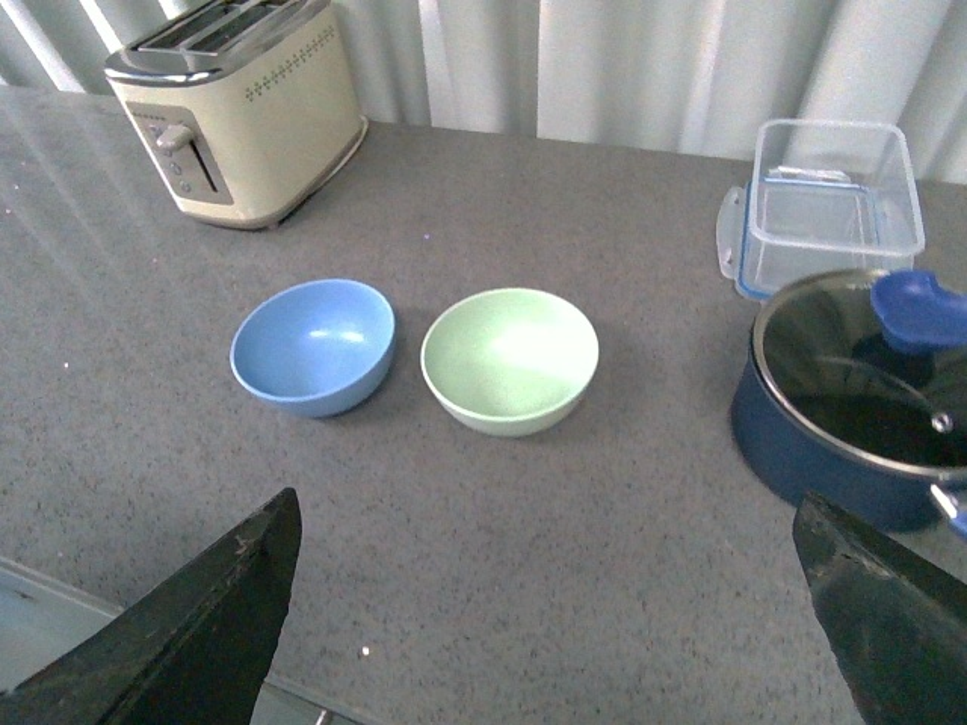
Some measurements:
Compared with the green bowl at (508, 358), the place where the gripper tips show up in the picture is lower.
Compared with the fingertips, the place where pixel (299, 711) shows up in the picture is lower.
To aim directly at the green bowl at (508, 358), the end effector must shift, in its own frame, down.
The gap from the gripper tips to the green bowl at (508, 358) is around 408 millimeters.
